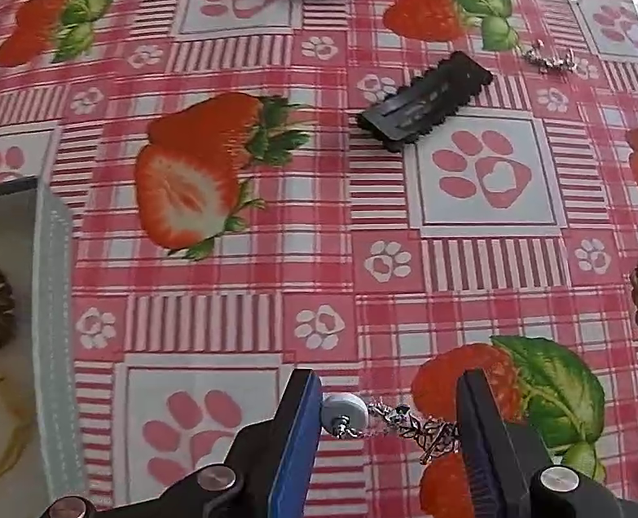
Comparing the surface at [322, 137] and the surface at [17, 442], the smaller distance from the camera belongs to the surface at [17, 442].
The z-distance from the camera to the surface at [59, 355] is 18.3 cm.
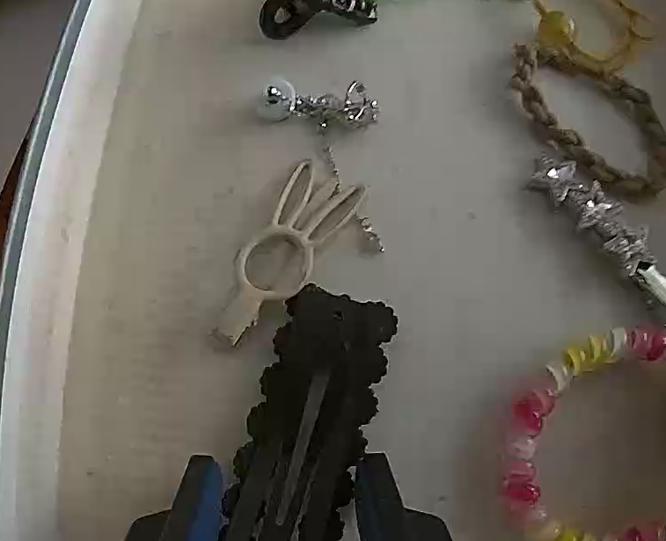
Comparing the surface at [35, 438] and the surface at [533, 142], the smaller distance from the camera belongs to the surface at [35, 438].
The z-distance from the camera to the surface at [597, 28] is 16.9 cm.
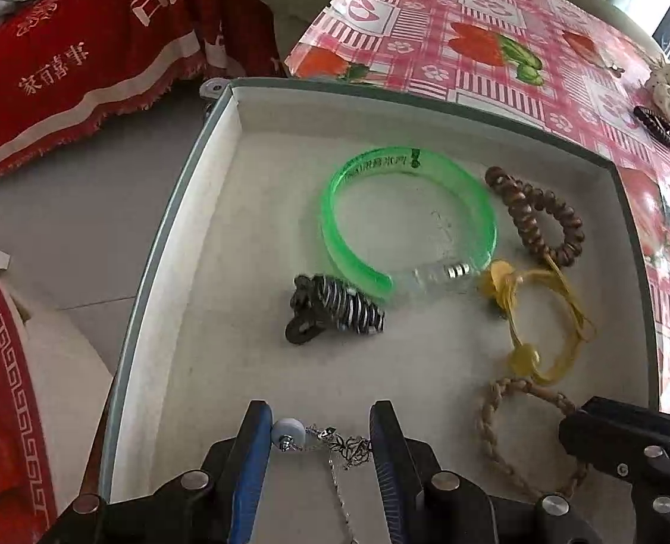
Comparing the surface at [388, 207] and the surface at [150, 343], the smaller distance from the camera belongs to the surface at [150, 343].
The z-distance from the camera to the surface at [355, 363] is 13.6 cm.
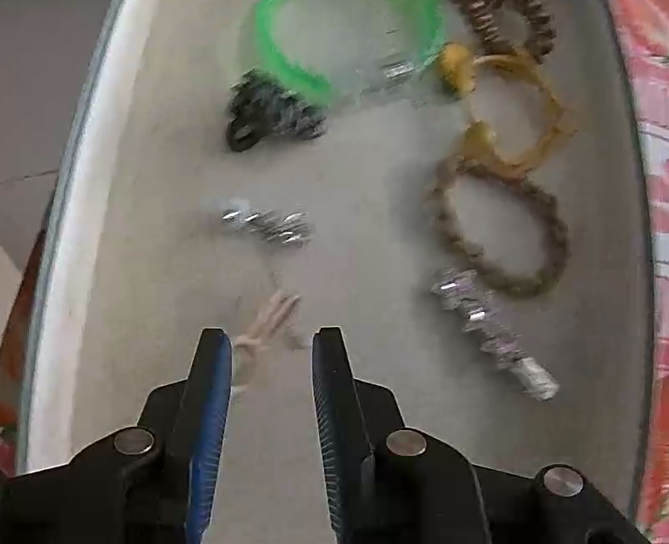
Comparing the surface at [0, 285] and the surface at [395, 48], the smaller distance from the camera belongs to the surface at [395, 48].
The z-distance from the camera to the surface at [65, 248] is 15.4 cm.
